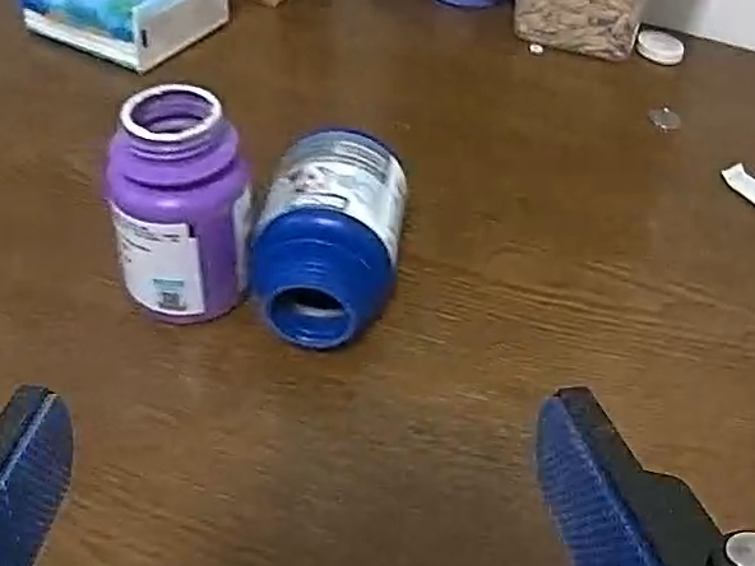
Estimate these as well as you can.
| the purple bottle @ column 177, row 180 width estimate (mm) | 60 |
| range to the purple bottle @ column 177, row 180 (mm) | 316 |
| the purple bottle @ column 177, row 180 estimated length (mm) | 107 |
